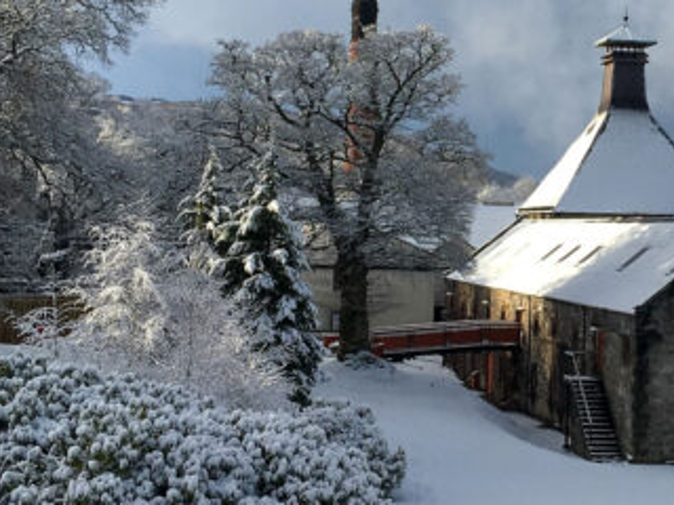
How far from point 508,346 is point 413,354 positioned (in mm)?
2973

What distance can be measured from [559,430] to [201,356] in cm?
1397

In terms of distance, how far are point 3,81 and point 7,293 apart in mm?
8779

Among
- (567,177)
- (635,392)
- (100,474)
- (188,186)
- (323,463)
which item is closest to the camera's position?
(100,474)

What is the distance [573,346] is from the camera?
35.4 m

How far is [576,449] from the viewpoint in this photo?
32516 millimetres

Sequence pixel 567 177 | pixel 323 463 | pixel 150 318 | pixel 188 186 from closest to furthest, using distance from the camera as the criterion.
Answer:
pixel 323 463 → pixel 150 318 → pixel 188 186 → pixel 567 177

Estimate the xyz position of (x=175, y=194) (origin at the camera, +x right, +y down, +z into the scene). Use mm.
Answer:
(-4560, -1656, 39279)

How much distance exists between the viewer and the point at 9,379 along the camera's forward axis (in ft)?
51.8

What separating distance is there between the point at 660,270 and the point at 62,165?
14.5 metres

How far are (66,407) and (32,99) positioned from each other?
39.1 ft

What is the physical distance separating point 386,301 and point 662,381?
25988 mm

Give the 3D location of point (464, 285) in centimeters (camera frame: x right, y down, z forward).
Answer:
(490, 126, 5168)

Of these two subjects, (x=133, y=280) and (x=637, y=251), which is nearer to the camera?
(x=133, y=280)

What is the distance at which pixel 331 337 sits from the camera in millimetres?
43332

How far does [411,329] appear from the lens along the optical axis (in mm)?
40806

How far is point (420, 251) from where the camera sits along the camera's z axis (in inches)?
1634

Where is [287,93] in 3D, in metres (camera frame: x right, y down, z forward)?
(-1.42, -4.64, 39.65)

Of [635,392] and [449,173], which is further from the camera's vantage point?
[449,173]

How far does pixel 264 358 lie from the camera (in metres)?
27.4

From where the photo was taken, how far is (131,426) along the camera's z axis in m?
15.4

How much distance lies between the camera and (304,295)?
103 ft

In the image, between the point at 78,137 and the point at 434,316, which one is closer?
the point at 78,137
